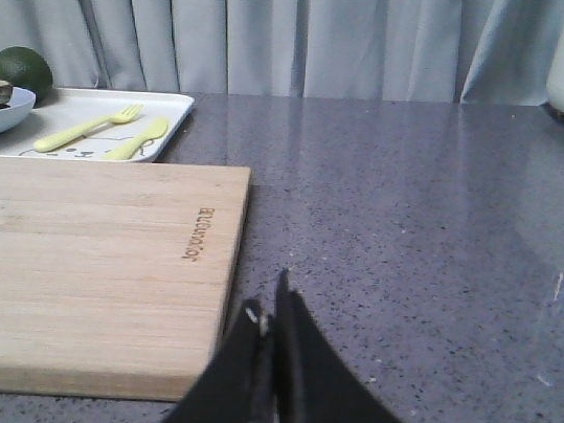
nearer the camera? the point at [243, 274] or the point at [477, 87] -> point at [243, 274]
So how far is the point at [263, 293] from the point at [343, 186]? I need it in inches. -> 7.0
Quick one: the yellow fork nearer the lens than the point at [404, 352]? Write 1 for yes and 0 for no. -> 0
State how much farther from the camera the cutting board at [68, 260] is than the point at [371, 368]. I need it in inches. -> 1.5
